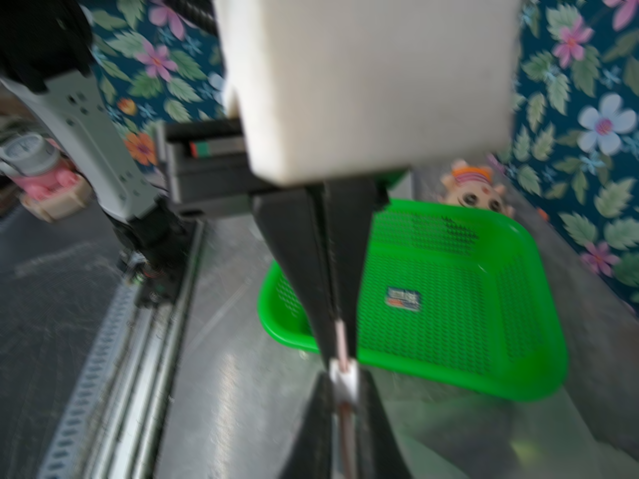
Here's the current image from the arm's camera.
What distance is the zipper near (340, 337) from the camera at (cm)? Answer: 9.3 centimetres
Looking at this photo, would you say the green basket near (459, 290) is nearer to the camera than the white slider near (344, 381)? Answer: no
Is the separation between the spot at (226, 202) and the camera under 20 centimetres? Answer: yes
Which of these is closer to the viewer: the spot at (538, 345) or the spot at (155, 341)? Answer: the spot at (538, 345)
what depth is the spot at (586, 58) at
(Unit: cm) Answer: 41.3 centimetres
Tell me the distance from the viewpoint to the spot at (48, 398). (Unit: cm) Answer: 42.6 centimetres
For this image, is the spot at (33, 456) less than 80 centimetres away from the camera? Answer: yes
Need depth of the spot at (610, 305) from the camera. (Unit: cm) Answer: 40.4 centimetres
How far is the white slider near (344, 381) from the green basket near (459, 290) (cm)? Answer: 44.0 centimetres
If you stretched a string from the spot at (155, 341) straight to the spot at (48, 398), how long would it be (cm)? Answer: 14.5 centimetres
